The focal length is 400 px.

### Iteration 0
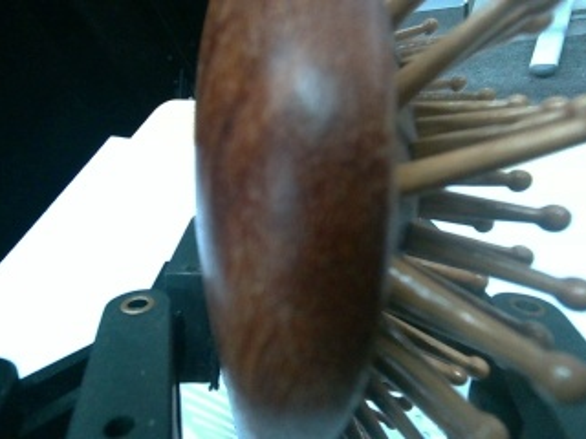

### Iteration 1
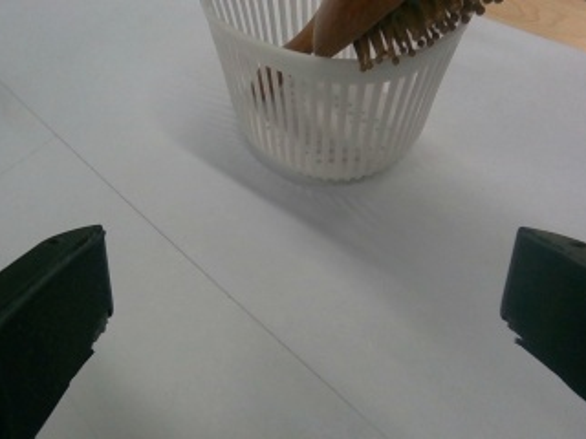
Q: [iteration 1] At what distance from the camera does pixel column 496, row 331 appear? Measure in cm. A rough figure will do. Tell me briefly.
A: Looks like 20 centimeters.
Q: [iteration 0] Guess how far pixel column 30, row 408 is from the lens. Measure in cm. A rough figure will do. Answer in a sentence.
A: I'd estimate 6 centimeters.
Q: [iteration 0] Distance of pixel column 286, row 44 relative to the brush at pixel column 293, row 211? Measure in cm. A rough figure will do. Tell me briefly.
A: Around 2 centimeters.
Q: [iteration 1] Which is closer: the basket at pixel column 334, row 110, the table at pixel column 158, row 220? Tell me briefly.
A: The basket, I think.
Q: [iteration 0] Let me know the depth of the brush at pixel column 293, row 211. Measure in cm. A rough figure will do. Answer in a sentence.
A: The depth is 5 centimeters.
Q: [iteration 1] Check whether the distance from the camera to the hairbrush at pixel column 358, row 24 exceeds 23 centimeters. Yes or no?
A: no
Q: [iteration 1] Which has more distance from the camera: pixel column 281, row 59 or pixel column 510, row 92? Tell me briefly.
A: Looks like pixel column 510, row 92.
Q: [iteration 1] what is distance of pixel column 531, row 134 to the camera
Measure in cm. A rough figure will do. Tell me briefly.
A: Around 26 centimeters.
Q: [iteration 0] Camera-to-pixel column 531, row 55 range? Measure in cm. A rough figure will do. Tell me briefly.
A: Estimated at 137 centimeters.
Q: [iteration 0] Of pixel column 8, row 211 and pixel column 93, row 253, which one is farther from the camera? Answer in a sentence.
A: Pixel column 8, row 211 is the more distant one.
